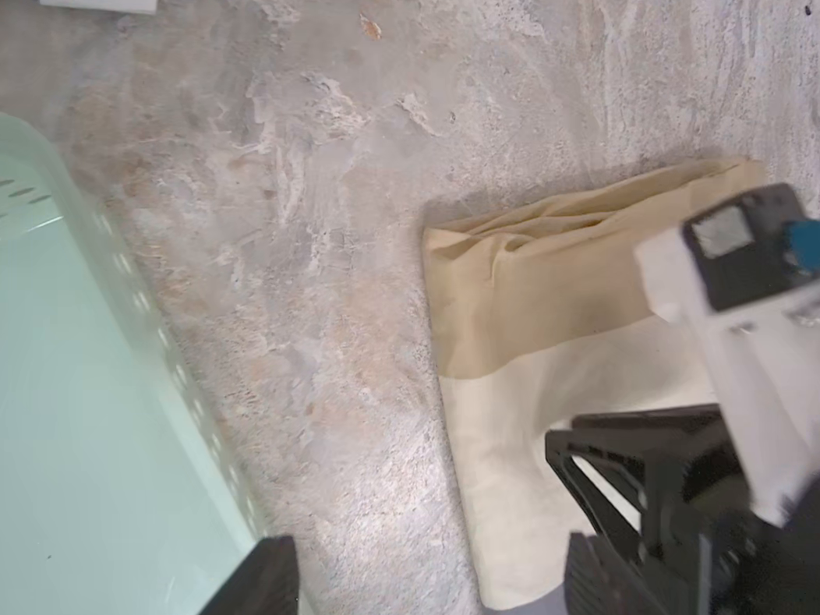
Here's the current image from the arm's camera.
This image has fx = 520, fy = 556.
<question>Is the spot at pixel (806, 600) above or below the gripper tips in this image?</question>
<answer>The spot at pixel (806, 600) appears below the gripper tips in the image.</answer>
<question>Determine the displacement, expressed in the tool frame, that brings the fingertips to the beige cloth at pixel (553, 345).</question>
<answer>Shift 5.7 cm right, 7.9 cm down and 16.0 cm forward.</answer>
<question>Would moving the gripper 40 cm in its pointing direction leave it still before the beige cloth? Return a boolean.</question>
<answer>False</answer>
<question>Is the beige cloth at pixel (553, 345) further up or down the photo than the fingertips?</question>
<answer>In the photo, the beige cloth at pixel (553, 345) appears further up.</answer>
